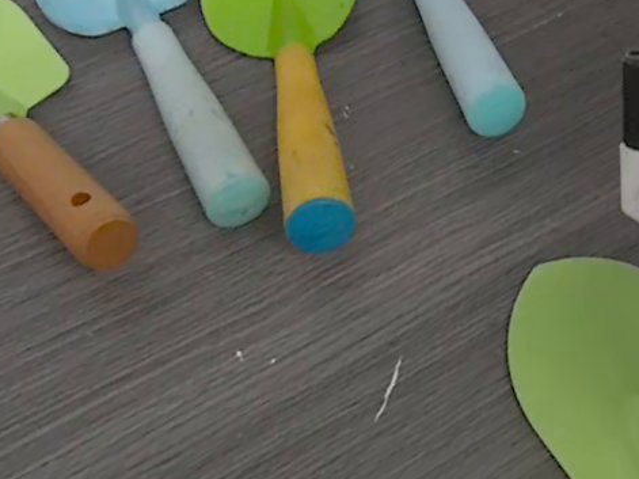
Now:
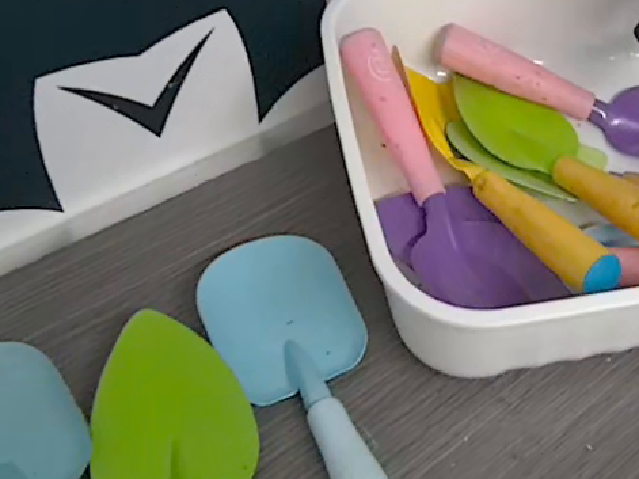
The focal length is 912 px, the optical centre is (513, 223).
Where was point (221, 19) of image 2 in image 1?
out of view
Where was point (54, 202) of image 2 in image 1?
out of view
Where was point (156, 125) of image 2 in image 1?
out of view
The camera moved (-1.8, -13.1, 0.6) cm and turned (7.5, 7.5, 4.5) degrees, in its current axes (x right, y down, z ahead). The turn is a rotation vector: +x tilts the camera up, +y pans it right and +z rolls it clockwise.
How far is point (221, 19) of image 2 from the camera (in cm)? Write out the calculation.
Same point in image 1: out of view, so can't triangulate
Depth by eye: about 51.0 cm
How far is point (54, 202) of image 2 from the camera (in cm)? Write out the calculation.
Same point in image 1: out of view, so can't triangulate
Depth by eye: about 50.2 cm
